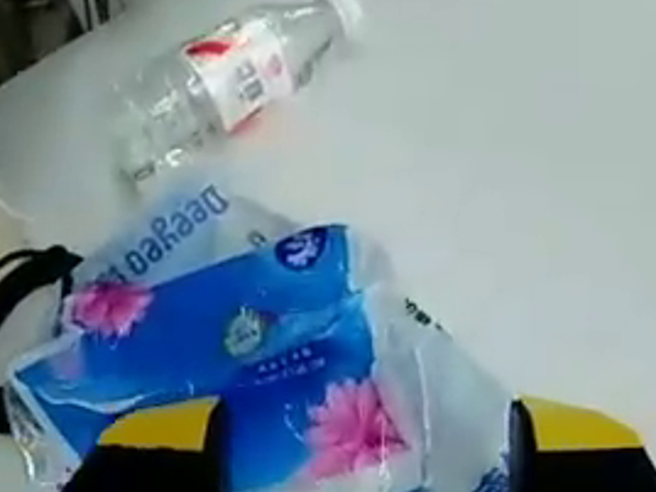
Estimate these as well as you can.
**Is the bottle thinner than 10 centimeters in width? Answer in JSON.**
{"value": true}

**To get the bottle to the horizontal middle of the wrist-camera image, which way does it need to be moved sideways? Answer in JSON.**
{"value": "right"}

